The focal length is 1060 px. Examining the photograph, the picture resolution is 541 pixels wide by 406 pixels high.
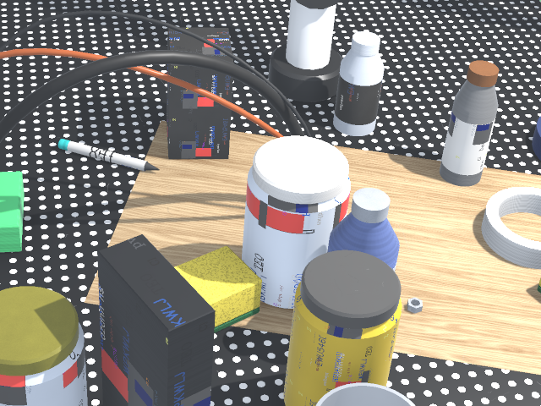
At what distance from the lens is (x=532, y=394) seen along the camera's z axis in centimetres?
90.0

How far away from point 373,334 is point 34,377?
243 mm

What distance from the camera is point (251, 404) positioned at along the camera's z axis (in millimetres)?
869

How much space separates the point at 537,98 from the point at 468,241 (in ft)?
0.996

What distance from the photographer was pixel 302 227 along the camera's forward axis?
35.19 inches

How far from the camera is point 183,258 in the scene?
3.294ft

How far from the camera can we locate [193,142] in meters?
1.116

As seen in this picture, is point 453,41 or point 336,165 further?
point 453,41

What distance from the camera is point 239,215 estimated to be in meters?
1.061

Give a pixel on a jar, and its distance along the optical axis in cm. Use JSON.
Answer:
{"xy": [292, 211], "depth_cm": 88.5}

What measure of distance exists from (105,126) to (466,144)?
39.0 centimetres

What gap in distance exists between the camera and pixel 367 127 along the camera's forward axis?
1.183 metres

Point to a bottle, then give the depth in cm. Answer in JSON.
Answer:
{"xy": [359, 86], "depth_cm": 114.7}

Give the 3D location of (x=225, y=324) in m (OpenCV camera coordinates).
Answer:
(-0.040, 0.106, 0.932)

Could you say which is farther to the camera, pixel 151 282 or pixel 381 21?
pixel 381 21

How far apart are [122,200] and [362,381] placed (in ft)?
1.207

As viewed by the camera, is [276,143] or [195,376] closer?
[195,376]

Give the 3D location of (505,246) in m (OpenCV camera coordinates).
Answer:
(0.228, 0.042, 1.030)

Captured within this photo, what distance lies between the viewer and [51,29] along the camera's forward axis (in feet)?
4.349
